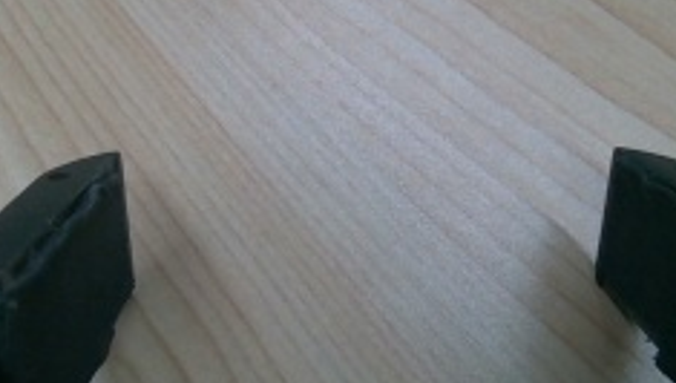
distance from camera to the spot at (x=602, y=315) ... 4.1 inches
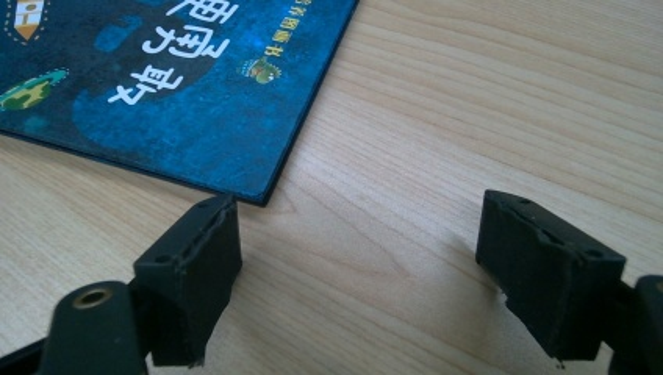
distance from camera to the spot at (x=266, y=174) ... 4.6 inches
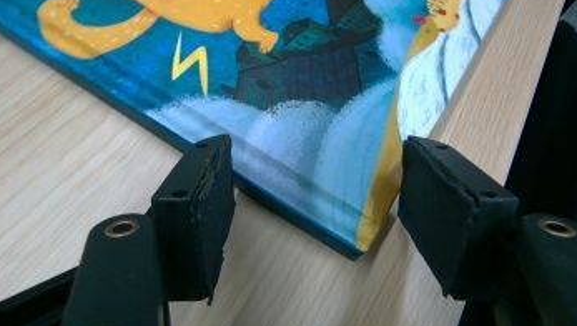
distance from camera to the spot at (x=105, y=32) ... 4.9 inches
